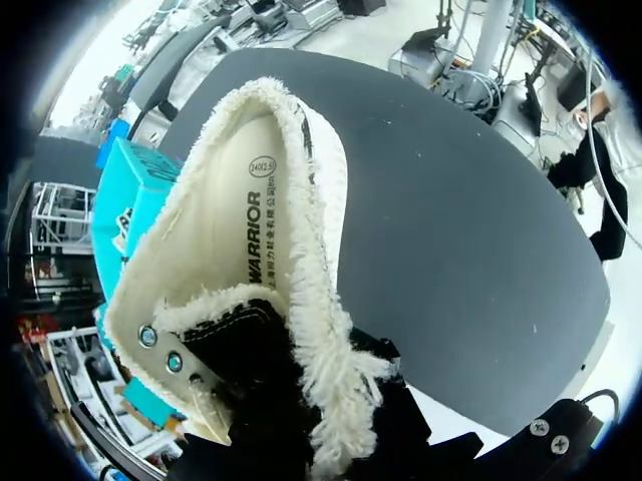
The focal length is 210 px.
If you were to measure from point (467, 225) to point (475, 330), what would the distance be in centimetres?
14.0

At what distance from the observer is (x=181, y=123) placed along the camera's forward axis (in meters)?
0.397

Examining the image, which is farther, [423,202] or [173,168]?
[173,168]

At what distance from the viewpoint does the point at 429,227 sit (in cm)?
24.0

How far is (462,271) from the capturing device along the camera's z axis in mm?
226

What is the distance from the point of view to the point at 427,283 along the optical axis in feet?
0.785

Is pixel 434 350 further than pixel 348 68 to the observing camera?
No

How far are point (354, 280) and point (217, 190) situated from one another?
7.87 inches

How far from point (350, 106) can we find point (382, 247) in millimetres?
216

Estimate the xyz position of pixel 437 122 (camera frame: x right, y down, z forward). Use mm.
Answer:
(159, -176, 235)

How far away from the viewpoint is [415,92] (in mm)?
243

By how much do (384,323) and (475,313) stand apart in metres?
0.127

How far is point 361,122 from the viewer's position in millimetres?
266

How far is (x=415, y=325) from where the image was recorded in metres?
0.241

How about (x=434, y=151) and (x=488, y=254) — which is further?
(x=434, y=151)

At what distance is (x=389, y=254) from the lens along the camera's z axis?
0.254 m

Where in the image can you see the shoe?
[251,241]

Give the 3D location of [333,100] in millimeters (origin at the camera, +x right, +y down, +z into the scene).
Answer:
(11, -230, 279)
